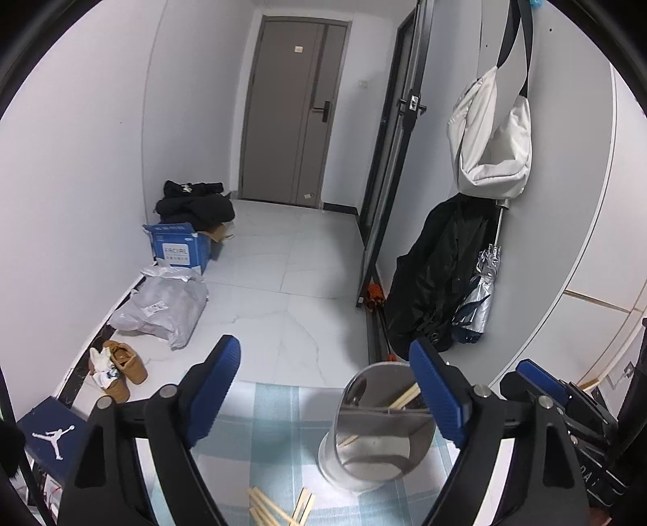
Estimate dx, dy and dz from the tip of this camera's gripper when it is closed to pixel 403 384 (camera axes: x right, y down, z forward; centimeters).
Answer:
(8.8, 8.3, 11.2)

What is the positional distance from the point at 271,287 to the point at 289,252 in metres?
0.403

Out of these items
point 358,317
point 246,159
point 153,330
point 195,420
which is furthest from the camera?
point 246,159

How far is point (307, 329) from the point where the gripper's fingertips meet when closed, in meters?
0.977

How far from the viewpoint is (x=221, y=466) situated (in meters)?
0.246

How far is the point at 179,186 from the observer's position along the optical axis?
1101mm

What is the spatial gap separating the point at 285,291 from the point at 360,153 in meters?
1.614

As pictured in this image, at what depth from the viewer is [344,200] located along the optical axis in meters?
2.434

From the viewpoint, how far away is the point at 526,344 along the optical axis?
353 mm

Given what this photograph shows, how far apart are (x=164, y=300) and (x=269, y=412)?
77.7 centimetres

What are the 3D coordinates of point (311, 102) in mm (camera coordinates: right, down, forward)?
(-101, -1593, 1897)

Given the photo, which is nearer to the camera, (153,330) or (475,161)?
(475,161)

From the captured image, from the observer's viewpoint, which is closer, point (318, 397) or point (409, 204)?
point (318, 397)

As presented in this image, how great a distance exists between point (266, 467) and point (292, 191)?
95.22 inches

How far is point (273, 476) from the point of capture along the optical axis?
0.827ft

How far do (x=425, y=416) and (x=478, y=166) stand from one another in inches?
17.55

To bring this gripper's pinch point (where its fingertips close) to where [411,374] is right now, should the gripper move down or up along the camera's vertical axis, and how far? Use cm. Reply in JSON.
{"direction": "down", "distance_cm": 6.9}

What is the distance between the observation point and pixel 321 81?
176.9cm

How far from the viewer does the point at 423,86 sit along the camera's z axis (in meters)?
0.814

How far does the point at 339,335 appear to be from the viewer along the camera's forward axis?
3.555 ft

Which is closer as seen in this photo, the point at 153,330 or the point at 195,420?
the point at 195,420

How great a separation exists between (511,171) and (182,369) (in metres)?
1.117

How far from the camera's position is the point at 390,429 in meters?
0.237

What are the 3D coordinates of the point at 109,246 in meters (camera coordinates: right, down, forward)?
(-0.887, -0.124, 0.754)

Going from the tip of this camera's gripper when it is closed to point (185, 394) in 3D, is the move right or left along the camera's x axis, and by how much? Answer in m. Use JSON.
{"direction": "left", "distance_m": 0.045}

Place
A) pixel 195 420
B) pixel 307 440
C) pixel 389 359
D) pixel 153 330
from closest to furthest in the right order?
pixel 195 420 → pixel 307 440 → pixel 153 330 → pixel 389 359

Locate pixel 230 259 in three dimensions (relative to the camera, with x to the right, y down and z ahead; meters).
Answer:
(-0.559, -0.099, 1.442)
